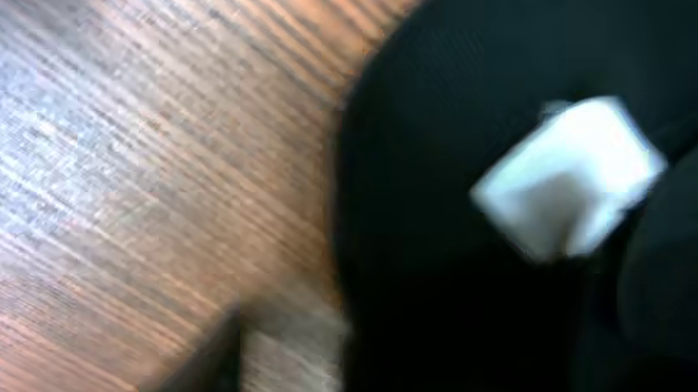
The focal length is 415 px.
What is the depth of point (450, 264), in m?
0.093
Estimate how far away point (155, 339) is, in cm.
10.5
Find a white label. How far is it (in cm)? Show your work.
Location: (570, 177)
Opposite edges: (512, 243), (628, 115)
Size in pixels = √((628 − 512)² + (243 − 115)²) = 173 px
Actual size ≈ 3.5 cm
Depth = focal length × actual size / size in pixels = 415 × 3.5 / 173 = 8.4 cm
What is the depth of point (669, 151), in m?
0.086
